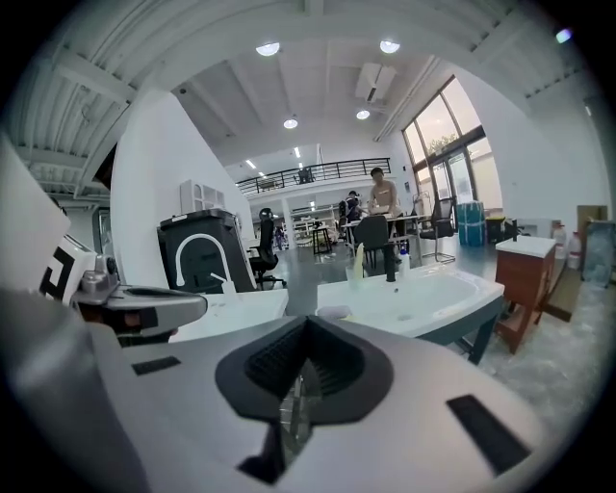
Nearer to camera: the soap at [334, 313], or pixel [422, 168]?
The soap at [334, 313]
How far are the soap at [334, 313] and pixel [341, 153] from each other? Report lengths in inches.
Around 244.8 in
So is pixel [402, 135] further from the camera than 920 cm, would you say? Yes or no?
No
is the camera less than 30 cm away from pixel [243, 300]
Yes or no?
No
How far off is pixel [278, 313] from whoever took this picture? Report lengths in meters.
Around 0.494 m
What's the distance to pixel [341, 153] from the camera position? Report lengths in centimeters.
Around 516.2 cm
